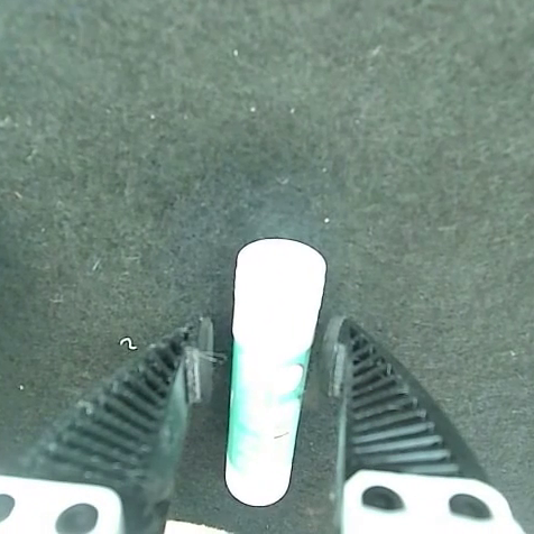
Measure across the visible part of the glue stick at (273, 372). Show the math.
Physical size ≈ 1.9 cm
Edges: (232, 368), (304, 376)
Size in pixels = √((304 - 232)² + (376 - 368)²) = 72 px
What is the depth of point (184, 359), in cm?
11.9
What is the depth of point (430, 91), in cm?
11.4
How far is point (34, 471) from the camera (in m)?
0.09
